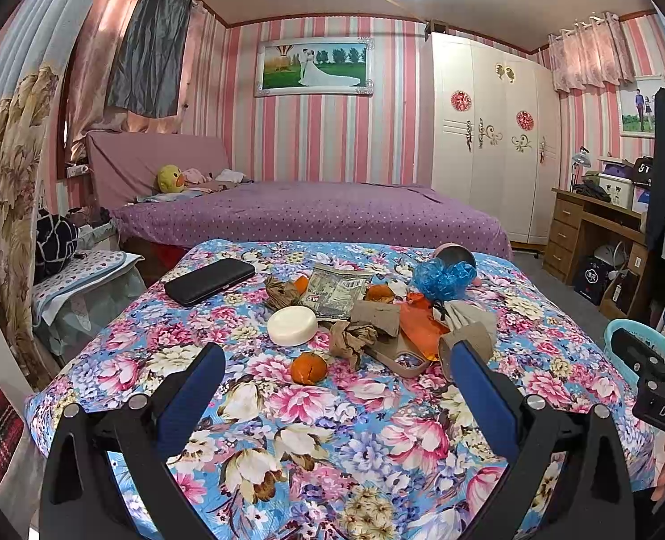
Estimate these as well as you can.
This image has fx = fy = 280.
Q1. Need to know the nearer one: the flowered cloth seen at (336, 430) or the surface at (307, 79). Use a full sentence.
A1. When the flowered cloth seen at (336, 430) and the surface at (307, 79) are compared by distance to the camera, the closer is the flowered cloth seen at (336, 430).

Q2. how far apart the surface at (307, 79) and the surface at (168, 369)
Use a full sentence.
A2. A string stretched from the surface at (307, 79) to the surface at (168, 369) would measure 127.1in.

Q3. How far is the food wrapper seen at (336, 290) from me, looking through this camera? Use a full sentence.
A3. The camera depth at the food wrapper seen at (336, 290) is 15.8in.

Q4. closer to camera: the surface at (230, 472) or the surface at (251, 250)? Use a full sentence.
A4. Measured from the camera, the closer of the surface at (230, 472) and the surface at (251, 250) is the surface at (230, 472).

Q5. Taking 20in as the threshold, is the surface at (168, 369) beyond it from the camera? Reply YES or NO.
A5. NO

